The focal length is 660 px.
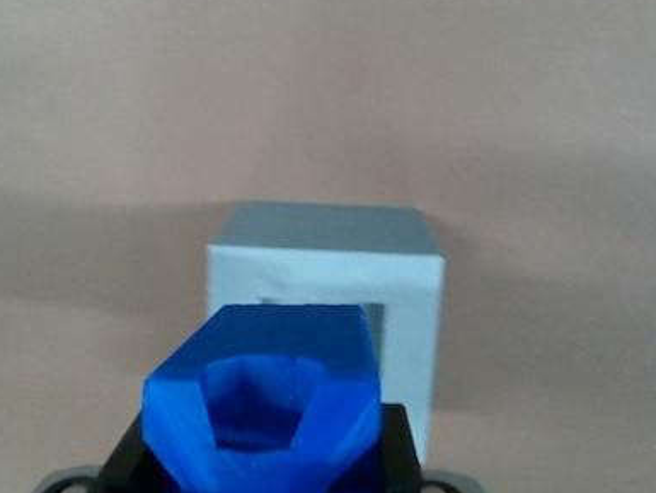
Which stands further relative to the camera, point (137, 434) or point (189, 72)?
point (189, 72)

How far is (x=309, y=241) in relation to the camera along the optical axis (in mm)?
266

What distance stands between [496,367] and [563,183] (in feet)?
0.337

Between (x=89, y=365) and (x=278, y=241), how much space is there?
5.94 inches

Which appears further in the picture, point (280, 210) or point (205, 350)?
point (280, 210)

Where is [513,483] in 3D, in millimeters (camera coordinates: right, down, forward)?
(102, 130, 372)

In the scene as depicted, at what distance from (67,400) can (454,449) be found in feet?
0.687

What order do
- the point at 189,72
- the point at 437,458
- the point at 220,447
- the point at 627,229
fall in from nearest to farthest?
the point at 220,447 < the point at 189,72 < the point at 627,229 < the point at 437,458

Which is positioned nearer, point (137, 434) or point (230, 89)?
point (137, 434)

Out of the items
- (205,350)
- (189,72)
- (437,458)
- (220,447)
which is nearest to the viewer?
(220,447)

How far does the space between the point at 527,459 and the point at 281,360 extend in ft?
0.887

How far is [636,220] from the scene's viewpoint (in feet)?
1.087

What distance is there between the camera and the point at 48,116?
1.027 ft

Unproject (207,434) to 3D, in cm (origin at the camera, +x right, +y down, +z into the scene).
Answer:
(-2.3, 3.5, 12.7)

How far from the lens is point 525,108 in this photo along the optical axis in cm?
31.5

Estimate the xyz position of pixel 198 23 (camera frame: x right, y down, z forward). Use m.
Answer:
(-0.061, -0.105, 0.301)

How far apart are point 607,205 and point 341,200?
0.134m

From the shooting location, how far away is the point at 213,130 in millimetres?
316

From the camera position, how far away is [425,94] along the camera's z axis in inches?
12.30

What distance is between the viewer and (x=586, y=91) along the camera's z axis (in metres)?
0.313

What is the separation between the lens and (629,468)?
1.216 ft

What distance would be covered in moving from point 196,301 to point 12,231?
0.323 feet

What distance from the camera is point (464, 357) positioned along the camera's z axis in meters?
0.351
